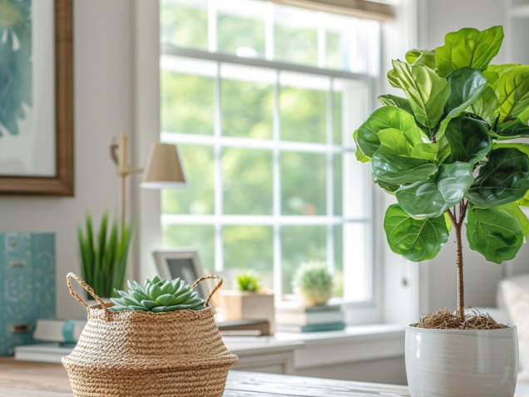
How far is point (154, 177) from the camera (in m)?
2.734
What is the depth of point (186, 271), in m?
2.994
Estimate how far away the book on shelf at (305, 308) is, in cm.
348.4
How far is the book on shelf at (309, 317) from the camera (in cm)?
348.4
